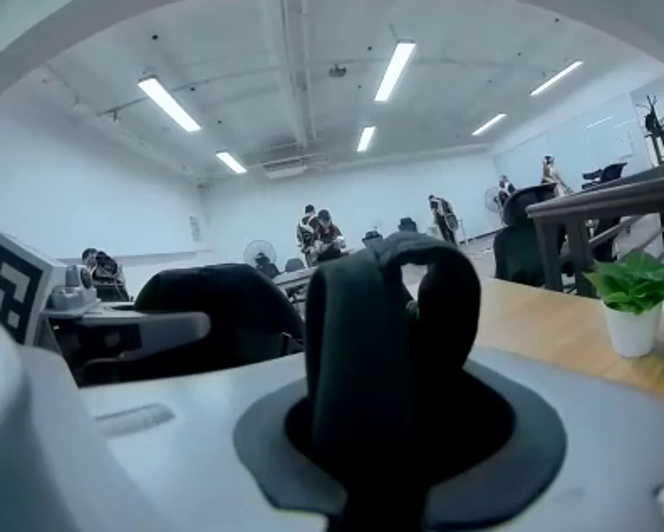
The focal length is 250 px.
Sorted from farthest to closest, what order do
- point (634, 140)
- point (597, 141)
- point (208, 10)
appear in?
point (597, 141) → point (634, 140) → point (208, 10)

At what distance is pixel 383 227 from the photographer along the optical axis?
575.1 cm

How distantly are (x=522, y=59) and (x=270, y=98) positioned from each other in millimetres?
4776

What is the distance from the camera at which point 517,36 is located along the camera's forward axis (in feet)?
7.43

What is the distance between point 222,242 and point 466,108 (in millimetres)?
6739

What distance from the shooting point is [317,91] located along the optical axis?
12.107 ft

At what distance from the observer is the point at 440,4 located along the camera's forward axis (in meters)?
1.91

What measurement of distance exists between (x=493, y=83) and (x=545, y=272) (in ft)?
17.85

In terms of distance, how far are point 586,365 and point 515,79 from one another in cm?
616.3

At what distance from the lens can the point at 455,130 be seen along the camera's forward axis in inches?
199.66

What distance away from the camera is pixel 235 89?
3226mm

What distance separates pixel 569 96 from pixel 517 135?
1525 mm

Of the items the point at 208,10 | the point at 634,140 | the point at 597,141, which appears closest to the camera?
the point at 208,10

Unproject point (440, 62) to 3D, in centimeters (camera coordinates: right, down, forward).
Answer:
(156.9, -321.6, 293.0)

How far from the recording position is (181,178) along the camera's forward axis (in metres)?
5.40

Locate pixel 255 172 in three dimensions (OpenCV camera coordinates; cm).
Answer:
(-184.6, -209.5, 572.1)

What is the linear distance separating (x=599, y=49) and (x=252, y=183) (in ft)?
26.33

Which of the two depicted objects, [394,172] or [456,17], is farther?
[394,172]

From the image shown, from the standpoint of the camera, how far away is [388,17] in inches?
86.51

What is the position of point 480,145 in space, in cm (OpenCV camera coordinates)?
(367.8, -301.1, 512.6)

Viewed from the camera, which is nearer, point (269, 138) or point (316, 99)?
point (316, 99)

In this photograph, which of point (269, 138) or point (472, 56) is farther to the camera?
point (269, 138)

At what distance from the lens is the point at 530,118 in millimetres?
3868
